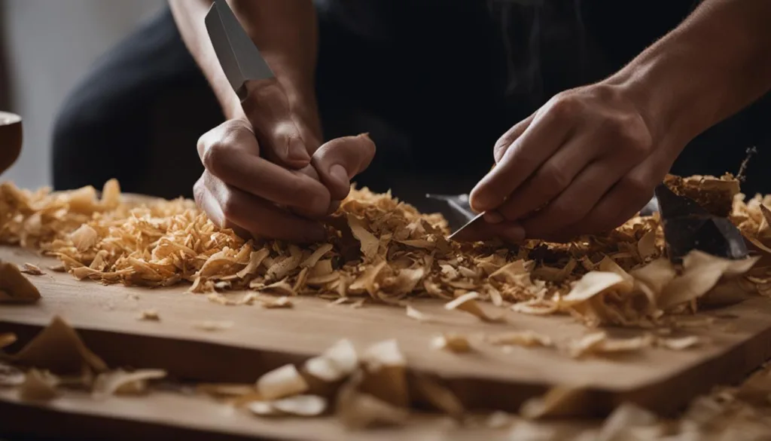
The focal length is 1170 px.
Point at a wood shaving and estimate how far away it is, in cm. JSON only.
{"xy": [59, 351], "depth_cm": 60.6}
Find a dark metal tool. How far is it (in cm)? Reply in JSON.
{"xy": [696, 228], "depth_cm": 68.0}
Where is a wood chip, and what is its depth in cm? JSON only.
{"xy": [472, 307], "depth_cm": 63.6}
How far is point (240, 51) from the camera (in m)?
0.75
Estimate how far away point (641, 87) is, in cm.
73.4
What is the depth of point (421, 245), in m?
0.73
